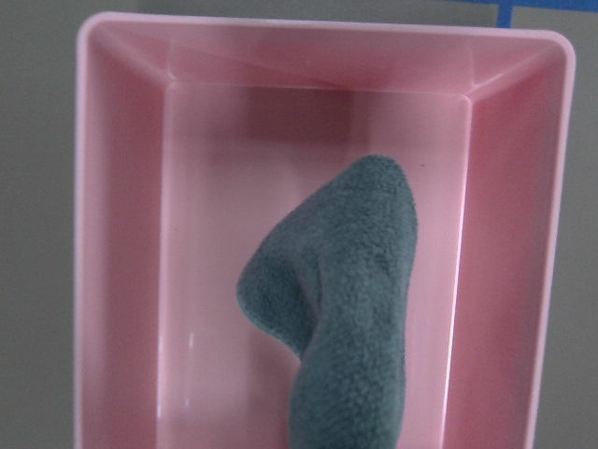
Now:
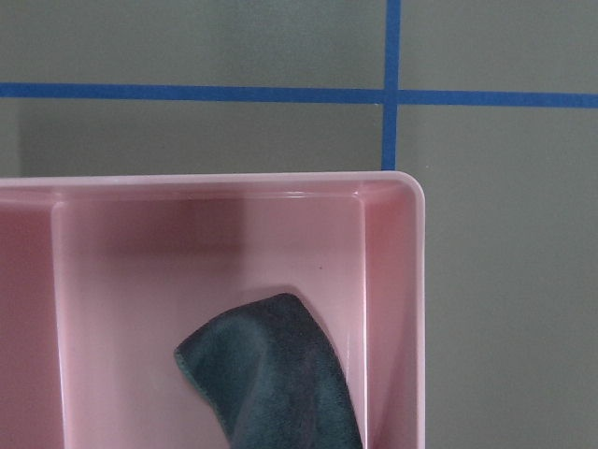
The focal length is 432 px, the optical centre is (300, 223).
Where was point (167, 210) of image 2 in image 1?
[277, 98]
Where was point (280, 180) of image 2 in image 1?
[434, 31]
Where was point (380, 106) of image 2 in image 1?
[495, 6]
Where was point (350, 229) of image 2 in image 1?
[455, 129]
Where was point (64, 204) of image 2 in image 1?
[177, 86]
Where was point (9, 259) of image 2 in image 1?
[136, 121]
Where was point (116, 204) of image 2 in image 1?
[228, 88]
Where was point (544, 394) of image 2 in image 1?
out of view
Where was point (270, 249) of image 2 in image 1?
[374, 144]
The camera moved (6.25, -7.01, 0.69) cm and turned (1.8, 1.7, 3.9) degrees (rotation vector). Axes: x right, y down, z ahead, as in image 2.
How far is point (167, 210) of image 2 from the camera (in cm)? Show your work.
Match in image 1: (277, 98)
Lens distortion: small
Without the rotation = (277, 98) rotated by (-1.8, -1.7, -3.9) degrees = (256, 115)
Disparity in y = 115 - 210 = -95 px
Pixels from centre = 115 - 223 = -108 px
Depth = (focal length × move down - pixels from centre × move ahead) / disparity = (432 × (-7.01) - (-108) × 0.69) / (-95) = (-3028.32 - (-74.52)) / (-95) = -2953.8 / (-95) = 31.1 cm
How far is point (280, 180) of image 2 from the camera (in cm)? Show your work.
Match in image 1: (434, 31)
Lens distortion: small
Without the rotation = (434, 31) rotated by (-1.8, -1.7, -3.9) degrees = (406, 41)
Disparity in y = 41 - 180 = -139 px
Pixels from centre = 41 - 223 = -182 px
Depth = (focal length × move down - pixels from centre × move ahead) / disparity = (432 × (-7.01) - (-182) × 0.69) / (-139) = (-3028.32 - (-125.58)) / (-139) = -2902.74 / (-139) = 20.9 cm
